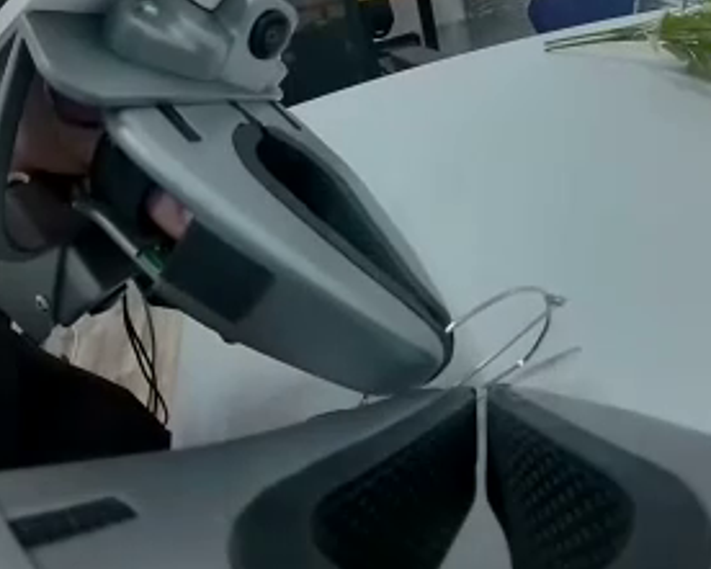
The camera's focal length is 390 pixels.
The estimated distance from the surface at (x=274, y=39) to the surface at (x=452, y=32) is 2.545 metres.
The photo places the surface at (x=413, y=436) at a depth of 0.092 metres.
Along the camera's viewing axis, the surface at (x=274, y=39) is 0.122 metres out.
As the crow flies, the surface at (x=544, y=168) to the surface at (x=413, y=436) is 0.216 metres.
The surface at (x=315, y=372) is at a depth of 0.110 metres.
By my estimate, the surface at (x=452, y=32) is 2.091 metres from the camera.
